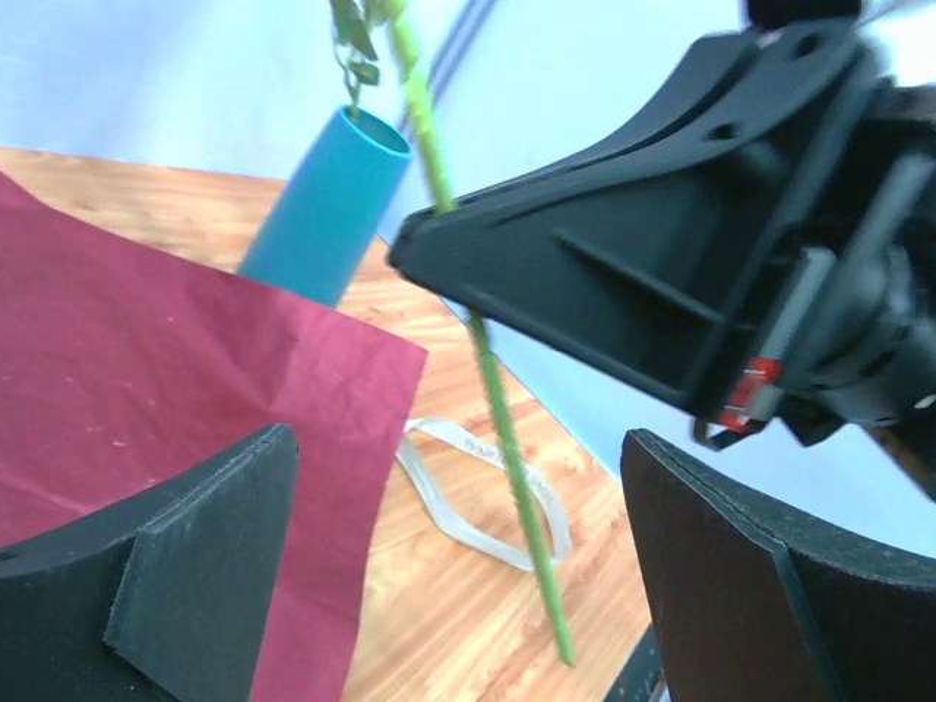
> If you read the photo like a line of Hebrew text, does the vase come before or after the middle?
after
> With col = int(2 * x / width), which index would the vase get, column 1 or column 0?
column 0
